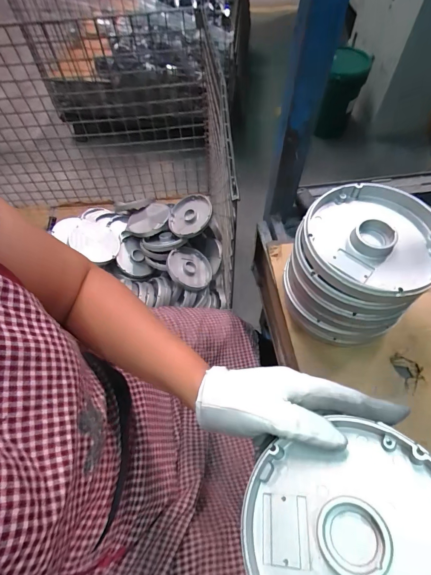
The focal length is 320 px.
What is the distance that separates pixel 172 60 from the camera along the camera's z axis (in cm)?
145.2

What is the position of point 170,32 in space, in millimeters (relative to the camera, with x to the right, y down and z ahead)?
(-184, -1035, 1297)

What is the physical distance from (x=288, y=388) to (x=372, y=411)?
59 millimetres

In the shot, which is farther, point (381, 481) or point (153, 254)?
point (153, 254)

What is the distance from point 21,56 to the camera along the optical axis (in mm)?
929

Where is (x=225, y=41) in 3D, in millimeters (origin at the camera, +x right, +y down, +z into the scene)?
(46, -1078, 1400)

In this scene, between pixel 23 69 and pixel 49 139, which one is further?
pixel 49 139

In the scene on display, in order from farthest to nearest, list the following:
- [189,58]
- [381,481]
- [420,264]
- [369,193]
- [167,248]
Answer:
1. [189,58]
2. [167,248]
3. [369,193]
4. [420,264]
5. [381,481]

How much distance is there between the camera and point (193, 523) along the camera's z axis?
0.402 metres

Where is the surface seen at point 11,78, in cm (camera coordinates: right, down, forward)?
(-62.2, -63.6, 97.2)

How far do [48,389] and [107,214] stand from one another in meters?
0.887

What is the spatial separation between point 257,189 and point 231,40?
2.061 ft

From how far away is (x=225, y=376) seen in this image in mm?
273

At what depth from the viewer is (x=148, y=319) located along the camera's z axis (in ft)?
1.096

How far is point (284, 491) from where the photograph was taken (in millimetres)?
234

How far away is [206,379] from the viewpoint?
0.896 feet

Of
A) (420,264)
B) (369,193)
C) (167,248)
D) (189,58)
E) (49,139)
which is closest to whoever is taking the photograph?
(420,264)

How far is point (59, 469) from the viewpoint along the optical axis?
0.214 m

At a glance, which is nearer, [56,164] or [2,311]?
[2,311]

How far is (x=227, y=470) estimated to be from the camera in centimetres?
51.1

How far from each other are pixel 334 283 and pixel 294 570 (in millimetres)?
224

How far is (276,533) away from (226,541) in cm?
22.7

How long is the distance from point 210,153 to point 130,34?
66.6 centimetres
